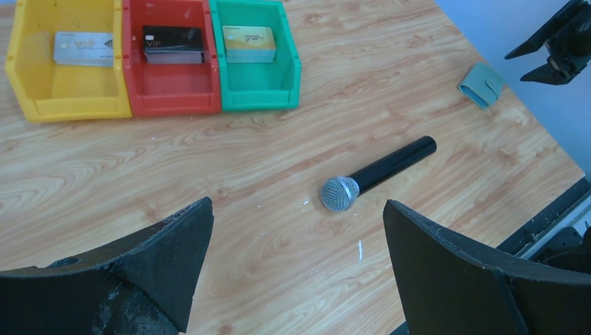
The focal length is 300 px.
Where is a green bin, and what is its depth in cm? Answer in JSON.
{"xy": [244, 78], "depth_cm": 51.5}
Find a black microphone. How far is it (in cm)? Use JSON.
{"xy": [341, 191], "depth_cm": 41.7}
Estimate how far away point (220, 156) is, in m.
0.449
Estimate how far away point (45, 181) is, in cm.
37.9
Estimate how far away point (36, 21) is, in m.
0.414
